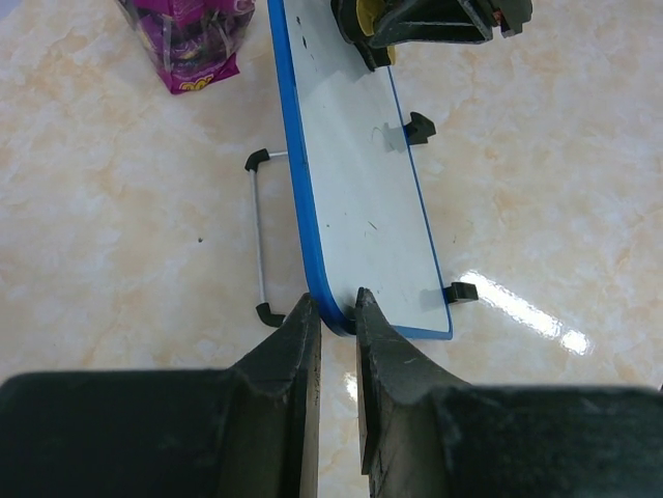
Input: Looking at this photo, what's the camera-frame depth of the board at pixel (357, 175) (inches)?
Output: 8.0 in.
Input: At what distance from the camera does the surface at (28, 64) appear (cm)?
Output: That's 39.6 cm.
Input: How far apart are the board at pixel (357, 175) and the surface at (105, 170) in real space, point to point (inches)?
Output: 10.8 in
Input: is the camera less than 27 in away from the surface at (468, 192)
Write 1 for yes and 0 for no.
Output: 1
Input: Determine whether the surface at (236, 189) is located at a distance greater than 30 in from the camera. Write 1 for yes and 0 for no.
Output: 0
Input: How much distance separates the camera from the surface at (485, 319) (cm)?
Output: Depth: 33.0 cm.
